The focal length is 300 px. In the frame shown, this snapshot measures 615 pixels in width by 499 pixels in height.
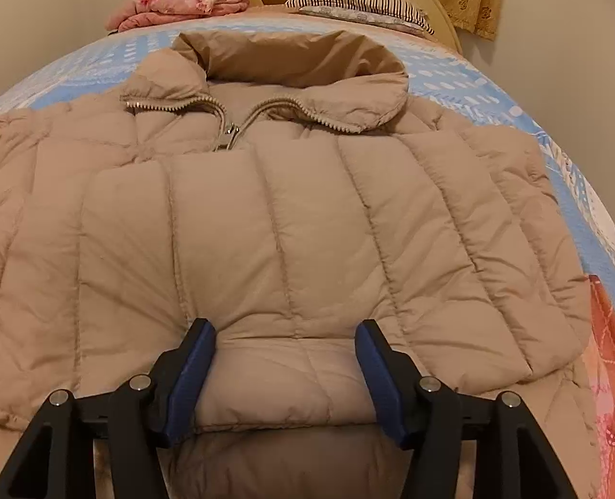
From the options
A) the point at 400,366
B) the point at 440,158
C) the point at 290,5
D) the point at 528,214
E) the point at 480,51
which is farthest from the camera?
the point at 480,51

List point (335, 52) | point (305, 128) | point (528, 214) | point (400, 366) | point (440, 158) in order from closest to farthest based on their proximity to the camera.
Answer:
point (400, 366), point (528, 214), point (440, 158), point (305, 128), point (335, 52)

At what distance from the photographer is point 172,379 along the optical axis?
7.0 cm

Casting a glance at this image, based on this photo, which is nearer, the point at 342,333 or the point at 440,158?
the point at 342,333

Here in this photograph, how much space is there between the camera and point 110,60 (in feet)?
1.441

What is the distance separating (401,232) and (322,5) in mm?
1285

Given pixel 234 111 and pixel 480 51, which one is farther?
pixel 480 51

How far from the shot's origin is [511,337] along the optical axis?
9.6 cm

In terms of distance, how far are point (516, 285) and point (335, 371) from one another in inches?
3.64

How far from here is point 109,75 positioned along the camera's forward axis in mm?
363

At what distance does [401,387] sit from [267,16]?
3.828ft

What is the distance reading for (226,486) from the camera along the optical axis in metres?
0.069

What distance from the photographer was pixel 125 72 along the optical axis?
36.6 cm

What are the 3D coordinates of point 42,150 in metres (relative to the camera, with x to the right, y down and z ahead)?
(-0.204, -0.079, 0.149)

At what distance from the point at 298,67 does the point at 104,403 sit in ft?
1.017

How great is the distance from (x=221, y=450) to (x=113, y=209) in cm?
11.6

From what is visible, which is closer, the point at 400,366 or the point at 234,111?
the point at 400,366

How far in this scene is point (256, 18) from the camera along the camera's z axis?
0.777 metres

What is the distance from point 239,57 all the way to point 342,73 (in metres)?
0.107

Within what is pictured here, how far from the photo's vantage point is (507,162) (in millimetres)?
155

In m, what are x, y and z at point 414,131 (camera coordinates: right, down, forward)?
(0.089, -0.096, 0.217)

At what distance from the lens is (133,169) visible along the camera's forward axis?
139 mm

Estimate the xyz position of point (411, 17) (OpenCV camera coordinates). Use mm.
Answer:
(454, -951, 881)
